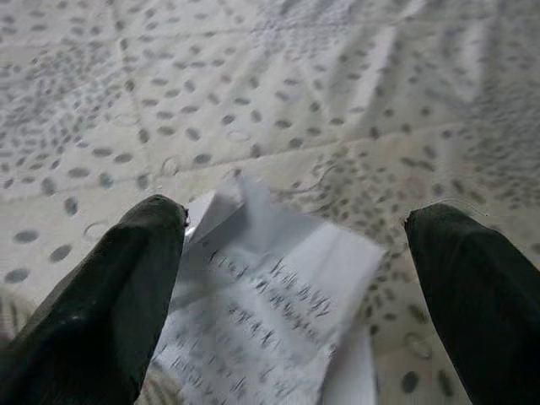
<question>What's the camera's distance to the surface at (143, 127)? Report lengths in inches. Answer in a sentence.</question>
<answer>From the viewpoint of this photo, the surface at (143, 127) is 6.9 inches away.</answer>
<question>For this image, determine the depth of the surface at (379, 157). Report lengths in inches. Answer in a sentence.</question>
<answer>Relative to the camera, the surface at (379, 157) sits at a depth of 7.3 inches.</answer>
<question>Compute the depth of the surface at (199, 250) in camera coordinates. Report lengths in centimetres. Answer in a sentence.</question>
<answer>From the lens, the surface at (199, 250) is about 11.9 centimetres away.</answer>
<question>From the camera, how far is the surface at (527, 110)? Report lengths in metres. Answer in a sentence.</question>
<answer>The z-distance from the camera to the surface at (527, 110) is 0.227 metres.</answer>
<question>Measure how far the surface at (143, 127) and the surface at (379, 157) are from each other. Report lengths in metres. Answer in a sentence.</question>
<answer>The surface at (143, 127) and the surface at (379, 157) sit about 0.125 metres from each other.</answer>
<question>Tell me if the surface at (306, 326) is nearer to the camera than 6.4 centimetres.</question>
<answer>No.</answer>
